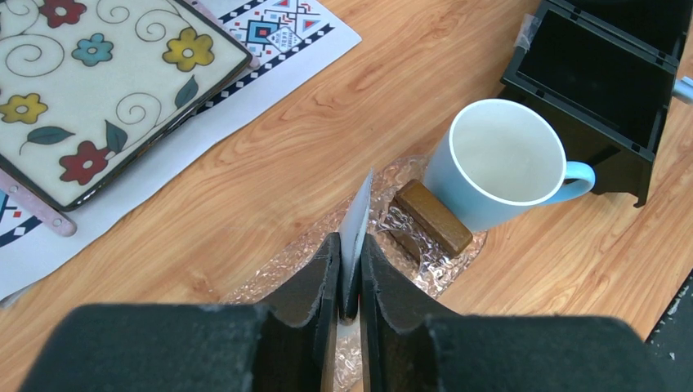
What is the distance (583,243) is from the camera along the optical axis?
340 millimetres

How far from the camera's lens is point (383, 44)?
0.398m

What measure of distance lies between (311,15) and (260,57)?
0.272 feet

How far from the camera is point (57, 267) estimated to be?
0.271m

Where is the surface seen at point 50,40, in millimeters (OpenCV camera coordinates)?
(-284, -149, 328)

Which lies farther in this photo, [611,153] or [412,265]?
[611,153]

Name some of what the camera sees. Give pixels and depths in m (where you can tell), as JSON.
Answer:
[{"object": "tube", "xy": [359, 214]}, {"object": "tray", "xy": [409, 256], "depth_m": 0.263}]

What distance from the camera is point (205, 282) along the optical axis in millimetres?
284

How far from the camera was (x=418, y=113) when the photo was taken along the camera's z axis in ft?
1.213

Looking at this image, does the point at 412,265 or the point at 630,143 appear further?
the point at 630,143

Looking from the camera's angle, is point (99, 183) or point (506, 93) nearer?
point (99, 183)

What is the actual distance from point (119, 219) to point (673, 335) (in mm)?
495

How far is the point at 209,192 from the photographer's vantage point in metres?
0.311

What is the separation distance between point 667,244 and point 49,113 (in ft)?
1.946

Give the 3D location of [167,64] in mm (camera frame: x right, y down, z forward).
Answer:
(-178, -130, 336)

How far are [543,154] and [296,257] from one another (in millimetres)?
208

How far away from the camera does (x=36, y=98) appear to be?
12.05 inches

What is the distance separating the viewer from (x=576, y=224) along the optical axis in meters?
0.347
